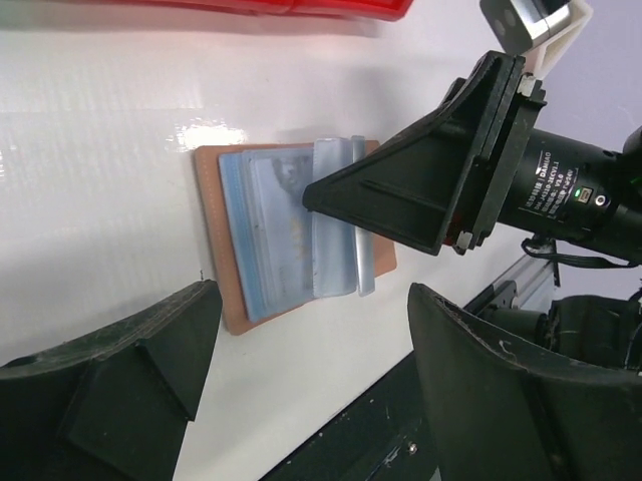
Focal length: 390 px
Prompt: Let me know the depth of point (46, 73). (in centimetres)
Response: I'd say 16.2 centimetres.

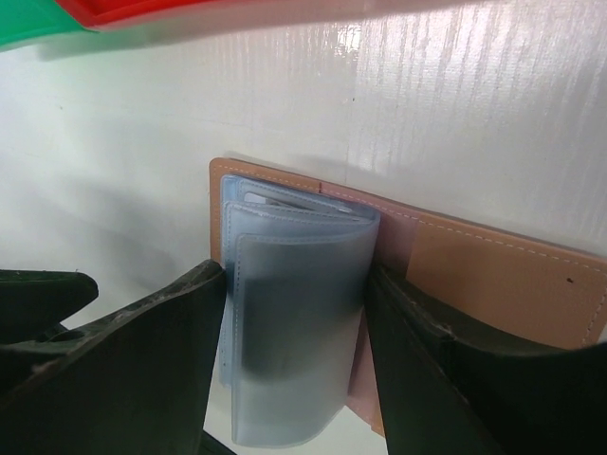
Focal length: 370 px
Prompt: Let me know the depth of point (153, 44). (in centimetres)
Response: I'd say 18.4 centimetres.

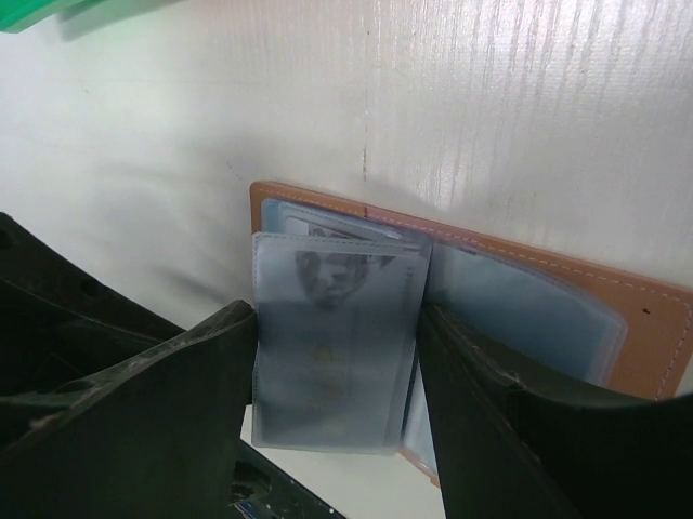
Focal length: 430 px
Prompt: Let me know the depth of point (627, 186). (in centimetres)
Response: I'd say 10.5 centimetres.

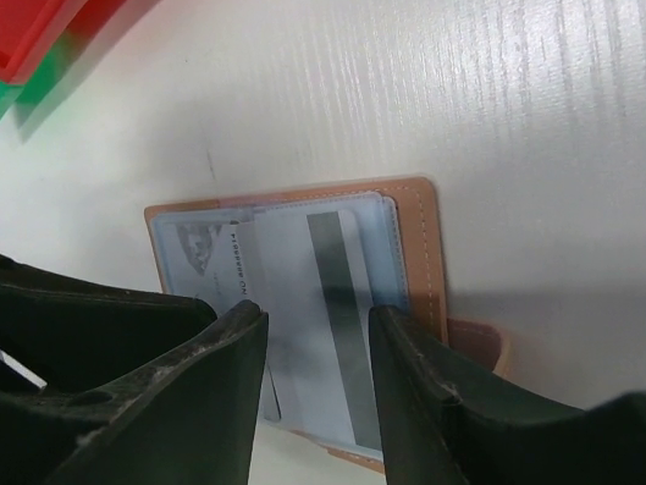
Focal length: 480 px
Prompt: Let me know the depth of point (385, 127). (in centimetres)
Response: I'd say 13.8 centimetres.

